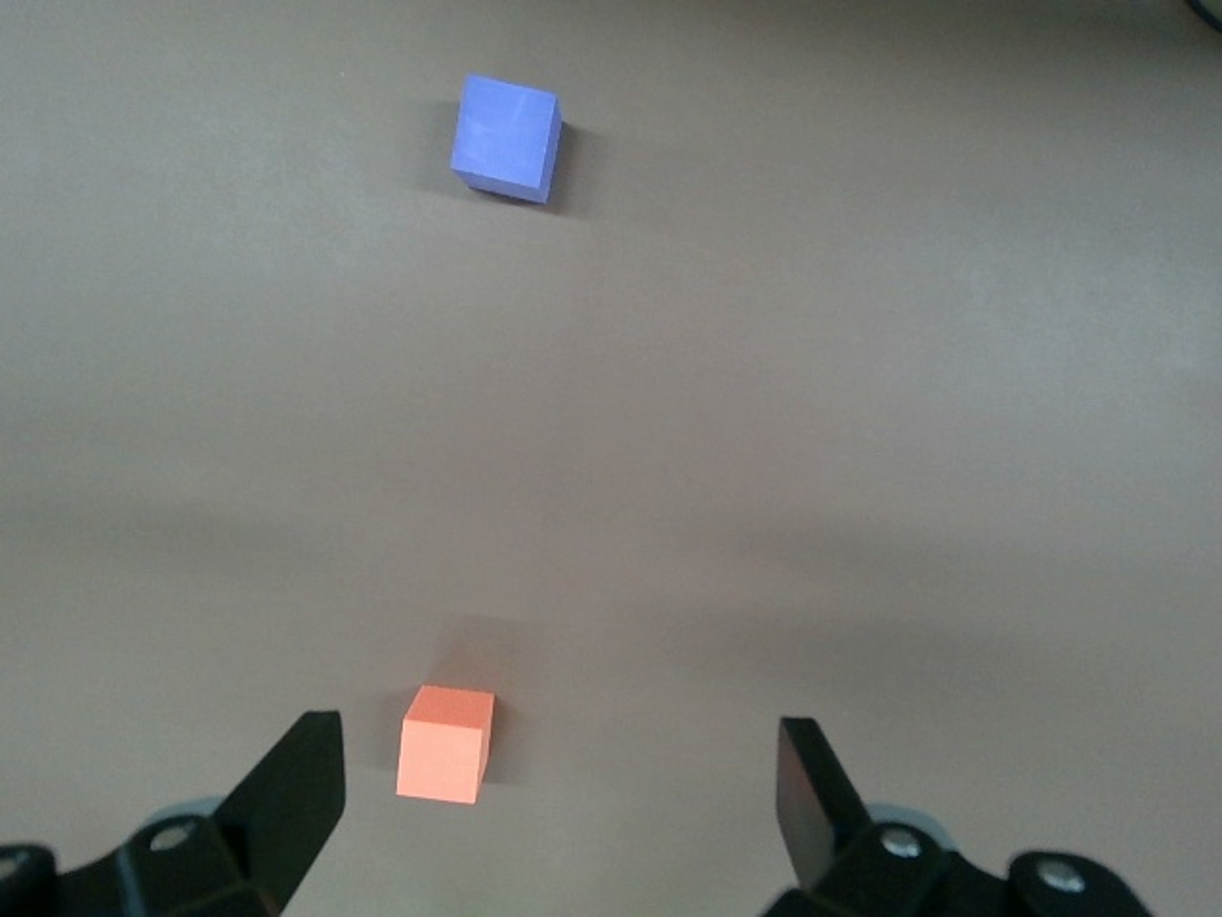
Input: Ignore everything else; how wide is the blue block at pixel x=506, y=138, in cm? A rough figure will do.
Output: 7
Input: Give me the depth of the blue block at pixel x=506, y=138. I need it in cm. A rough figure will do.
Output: 48
